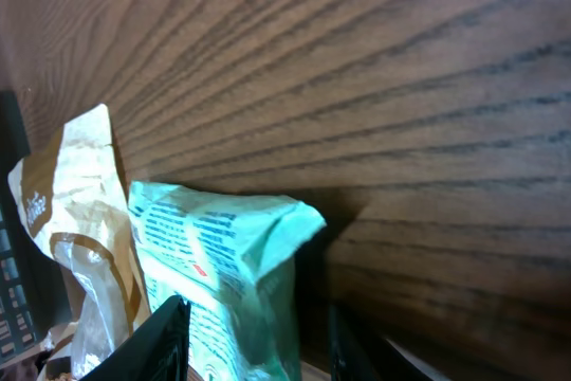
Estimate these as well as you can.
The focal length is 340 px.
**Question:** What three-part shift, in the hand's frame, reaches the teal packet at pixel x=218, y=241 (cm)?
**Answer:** left 1.4 cm; up 1.7 cm; forward 1.1 cm

